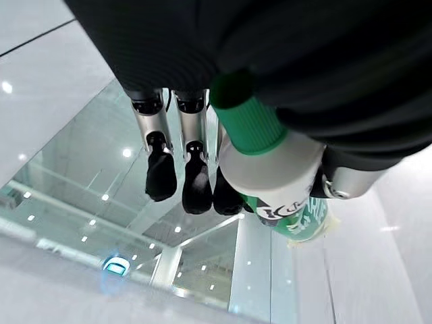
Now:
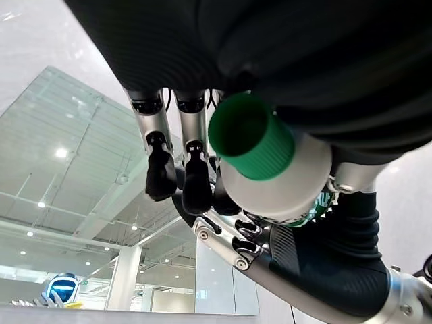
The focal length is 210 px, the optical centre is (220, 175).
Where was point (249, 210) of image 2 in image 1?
moved
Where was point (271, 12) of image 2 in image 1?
on the gripper
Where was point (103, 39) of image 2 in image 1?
on the gripper
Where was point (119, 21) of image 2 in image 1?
on the gripper
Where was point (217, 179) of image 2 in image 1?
on the gripper
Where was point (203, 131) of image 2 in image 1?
on the gripper
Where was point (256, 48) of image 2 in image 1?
on the gripper
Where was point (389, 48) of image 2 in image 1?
on the gripper
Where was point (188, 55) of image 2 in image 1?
on the gripper
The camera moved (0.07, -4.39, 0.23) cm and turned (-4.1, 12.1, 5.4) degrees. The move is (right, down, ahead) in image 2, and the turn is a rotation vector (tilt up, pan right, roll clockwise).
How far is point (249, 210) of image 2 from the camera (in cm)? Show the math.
Match in image 1: it moved, so can't triangulate
Depth: about 10.5 cm
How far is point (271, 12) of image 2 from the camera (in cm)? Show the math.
Match in image 1: it moves with the camera, so can't triangulate
Depth: about 4.0 cm
